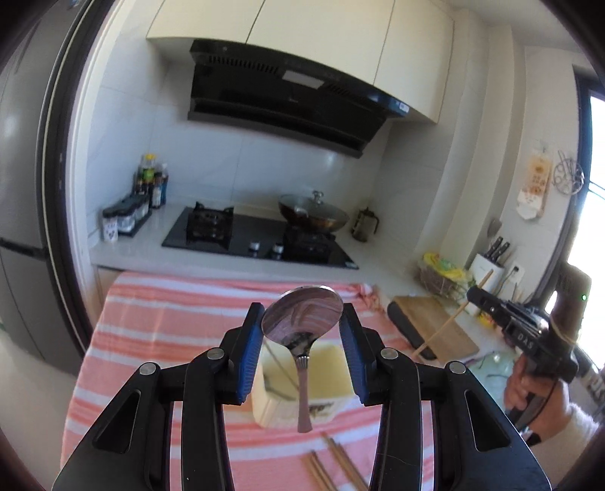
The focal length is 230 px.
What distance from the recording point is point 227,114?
34.23 inches

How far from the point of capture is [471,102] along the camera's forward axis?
69.4cm

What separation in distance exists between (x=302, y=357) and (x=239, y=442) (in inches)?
13.37

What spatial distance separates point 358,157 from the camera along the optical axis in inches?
44.46

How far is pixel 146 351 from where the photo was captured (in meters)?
0.386

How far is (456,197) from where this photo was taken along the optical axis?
0.897 m

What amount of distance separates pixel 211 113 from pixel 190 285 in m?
0.744

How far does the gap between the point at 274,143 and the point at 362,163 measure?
1.687 feet

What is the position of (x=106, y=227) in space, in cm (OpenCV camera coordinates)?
(-62.2, -7.3, 55.6)

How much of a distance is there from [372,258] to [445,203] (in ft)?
1.461

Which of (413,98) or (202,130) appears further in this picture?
(202,130)

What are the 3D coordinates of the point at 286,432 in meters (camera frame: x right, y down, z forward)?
(-0.027, 0.334, 0.331)

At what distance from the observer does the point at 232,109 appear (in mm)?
859

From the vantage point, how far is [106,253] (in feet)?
1.777

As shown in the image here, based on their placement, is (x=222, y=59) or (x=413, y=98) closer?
(x=222, y=59)

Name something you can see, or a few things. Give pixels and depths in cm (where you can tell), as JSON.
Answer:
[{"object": "cream utensil holder", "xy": [329, 382], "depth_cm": 37.2}, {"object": "steel spoon", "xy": [302, 321]}, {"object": "pink striped tablecloth", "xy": [159, 324], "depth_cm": 46.3}]

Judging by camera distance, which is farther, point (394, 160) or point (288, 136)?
point (394, 160)

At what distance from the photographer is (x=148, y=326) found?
1.462 feet
